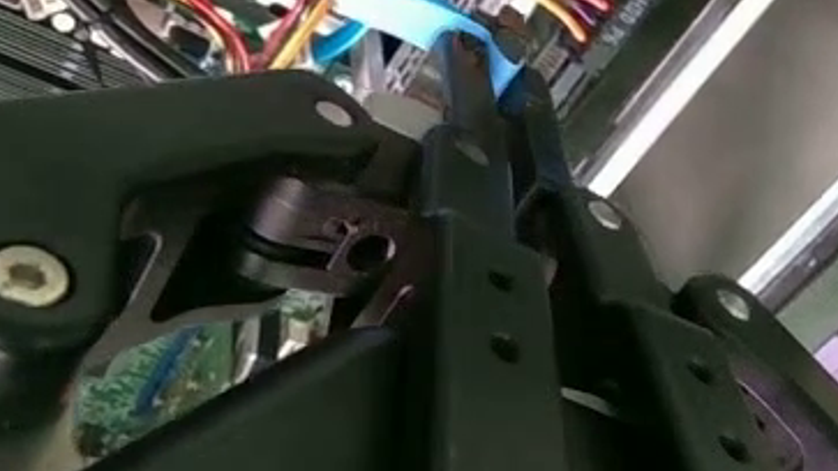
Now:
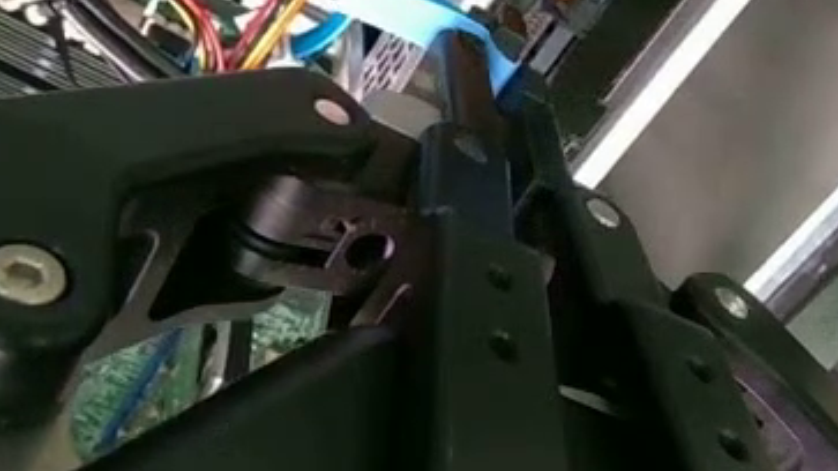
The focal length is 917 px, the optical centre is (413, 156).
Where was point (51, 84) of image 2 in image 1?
[76, 84]
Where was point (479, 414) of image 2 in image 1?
on the gripper
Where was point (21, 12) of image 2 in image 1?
[48, 21]
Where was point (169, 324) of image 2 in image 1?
on the gripper
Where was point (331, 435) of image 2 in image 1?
on the gripper
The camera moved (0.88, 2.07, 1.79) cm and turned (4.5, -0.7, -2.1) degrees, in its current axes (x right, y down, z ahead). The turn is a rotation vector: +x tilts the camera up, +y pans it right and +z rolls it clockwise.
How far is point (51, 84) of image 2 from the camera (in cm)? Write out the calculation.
In image 1: (76, 84)
Lens distortion: small
With the camera's turn undone = (76, 84) rotated by (-4.5, 0.7, 2.1) degrees = (91, 144)
Disparity in y = 144 - 84 = 60 px
Pixels from centre = 144 - 156 = -12 px
Depth = (focal length * move down - pixels from centre * move ahead) / disparity = (917 * 2.07 - (-12) * 1.79) / 60 = (1898.19 - (-21.48)) / 60 = 1919.67 / 60 = 32.0 cm
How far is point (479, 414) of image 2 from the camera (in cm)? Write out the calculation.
In image 1: it moves with the camera, so can't triangulate
Depth by eye: about 7.4 cm
